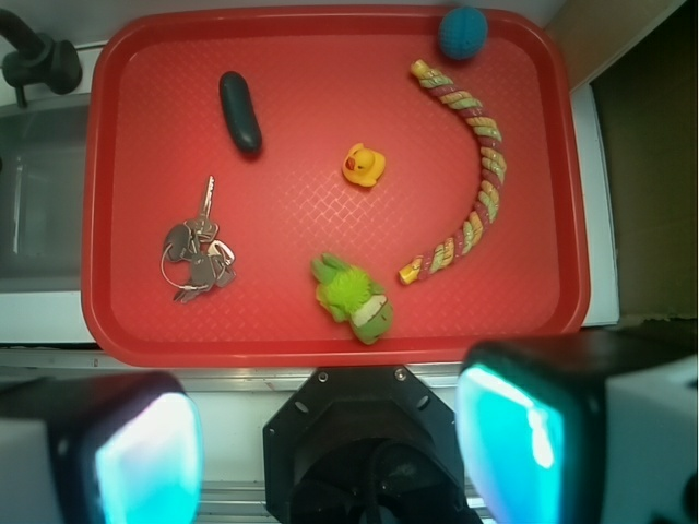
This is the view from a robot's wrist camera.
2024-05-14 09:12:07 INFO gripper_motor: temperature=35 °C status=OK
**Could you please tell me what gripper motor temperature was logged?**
The logged gripper motor temperature was 35 °C.

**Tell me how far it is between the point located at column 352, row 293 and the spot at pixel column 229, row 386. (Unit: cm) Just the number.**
12.7

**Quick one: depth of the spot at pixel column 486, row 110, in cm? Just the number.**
29.0

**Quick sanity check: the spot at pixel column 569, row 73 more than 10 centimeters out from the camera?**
Yes

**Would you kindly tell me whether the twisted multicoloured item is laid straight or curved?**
It is lying in a curve.

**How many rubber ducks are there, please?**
One rubber duck

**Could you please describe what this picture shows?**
A red tray sits beside a sink, holding a bunch of keys, a small yellow duck, a twisted colourful rope-like item, a green fuzzy toy, a dark elongated object and a blue ball, with a gripper's glowing fingers at the bottom.

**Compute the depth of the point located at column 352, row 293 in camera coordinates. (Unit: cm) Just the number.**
25.3

